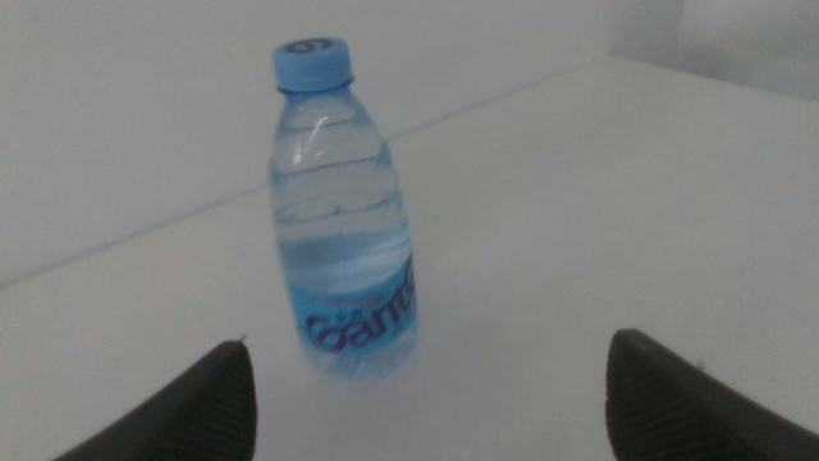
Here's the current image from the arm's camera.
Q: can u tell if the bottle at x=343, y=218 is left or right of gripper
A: left
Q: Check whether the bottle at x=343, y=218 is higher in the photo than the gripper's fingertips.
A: yes
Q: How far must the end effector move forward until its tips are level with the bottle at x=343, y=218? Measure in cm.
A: 14.1
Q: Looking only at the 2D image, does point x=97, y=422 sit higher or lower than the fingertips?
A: lower
